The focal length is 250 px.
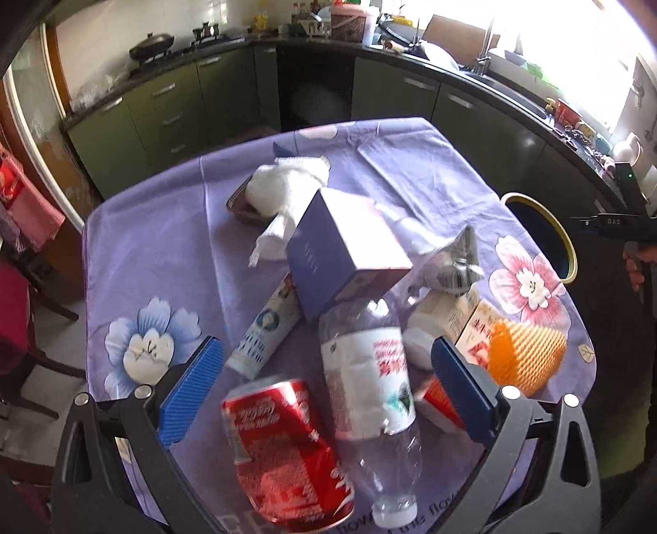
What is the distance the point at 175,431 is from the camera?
0.061m

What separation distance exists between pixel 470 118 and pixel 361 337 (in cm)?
86.3

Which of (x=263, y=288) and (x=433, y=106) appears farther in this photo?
(x=433, y=106)

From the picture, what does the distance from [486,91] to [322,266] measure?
0.821 meters

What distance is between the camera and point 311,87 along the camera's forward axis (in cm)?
107.0

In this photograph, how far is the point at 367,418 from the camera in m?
0.128

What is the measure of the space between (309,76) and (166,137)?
957 millimetres

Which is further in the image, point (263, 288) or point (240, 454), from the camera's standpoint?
point (263, 288)

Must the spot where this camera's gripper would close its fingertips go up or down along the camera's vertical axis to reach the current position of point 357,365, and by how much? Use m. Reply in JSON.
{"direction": "down", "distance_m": 0.022}

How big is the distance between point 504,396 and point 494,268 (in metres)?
0.254

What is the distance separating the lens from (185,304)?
0.227 metres

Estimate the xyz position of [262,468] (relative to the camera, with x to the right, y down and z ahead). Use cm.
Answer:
(-3.8, 12.0, 11.5)

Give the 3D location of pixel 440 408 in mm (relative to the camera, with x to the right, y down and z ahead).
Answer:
(84, 102, 152)

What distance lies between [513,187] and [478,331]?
0.772 m

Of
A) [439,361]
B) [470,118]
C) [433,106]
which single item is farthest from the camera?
[433,106]

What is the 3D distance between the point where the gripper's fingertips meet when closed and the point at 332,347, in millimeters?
30

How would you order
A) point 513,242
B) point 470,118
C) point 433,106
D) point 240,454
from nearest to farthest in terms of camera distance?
point 240,454, point 513,242, point 470,118, point 433,106

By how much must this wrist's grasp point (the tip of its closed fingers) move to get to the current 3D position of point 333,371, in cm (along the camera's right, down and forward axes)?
(0.5, 2.9, 2.0)

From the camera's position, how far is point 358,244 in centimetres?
16.3

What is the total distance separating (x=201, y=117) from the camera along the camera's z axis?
127.9cm

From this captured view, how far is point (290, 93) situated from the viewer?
1216 millimetres

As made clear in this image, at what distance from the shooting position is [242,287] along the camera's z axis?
0.240 metres

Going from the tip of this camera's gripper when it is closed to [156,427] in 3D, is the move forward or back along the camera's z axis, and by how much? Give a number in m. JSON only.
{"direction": "back", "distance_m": 0.077}

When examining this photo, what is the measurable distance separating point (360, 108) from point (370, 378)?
115.1cm

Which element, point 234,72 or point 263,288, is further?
point 234,72

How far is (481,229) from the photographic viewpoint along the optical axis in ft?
0.972

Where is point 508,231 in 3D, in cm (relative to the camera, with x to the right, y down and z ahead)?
(26.7, -5.6, 29.7)
